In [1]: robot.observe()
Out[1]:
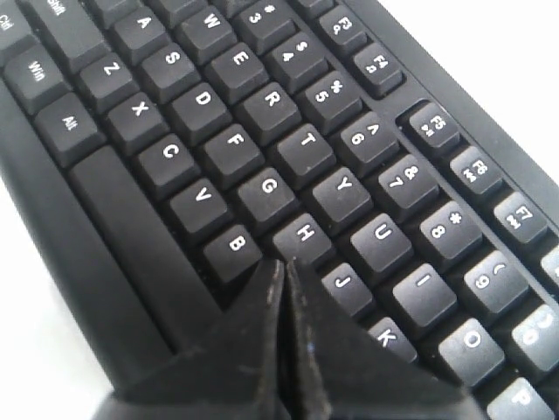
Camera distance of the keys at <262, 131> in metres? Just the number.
0.140
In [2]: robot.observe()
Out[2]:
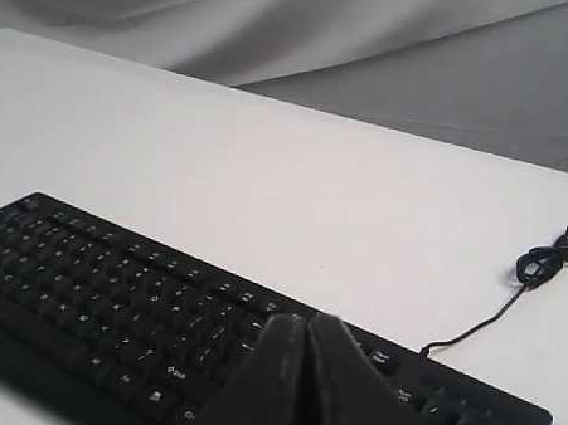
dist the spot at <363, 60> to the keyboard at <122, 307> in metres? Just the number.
0.633
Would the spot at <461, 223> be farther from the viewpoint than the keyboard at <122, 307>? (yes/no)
Yes.
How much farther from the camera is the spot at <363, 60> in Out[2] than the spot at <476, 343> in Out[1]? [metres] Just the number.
0.798
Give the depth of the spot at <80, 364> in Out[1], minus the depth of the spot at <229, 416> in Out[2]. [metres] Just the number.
0.060
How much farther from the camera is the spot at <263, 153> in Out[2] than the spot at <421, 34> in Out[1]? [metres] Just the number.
0.497
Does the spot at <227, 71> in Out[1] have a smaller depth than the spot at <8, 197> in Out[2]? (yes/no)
Yes.
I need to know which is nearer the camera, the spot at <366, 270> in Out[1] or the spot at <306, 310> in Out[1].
spot at <306, 310> in Out[1]
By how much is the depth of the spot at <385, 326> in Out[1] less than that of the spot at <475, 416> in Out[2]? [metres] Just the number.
0.211
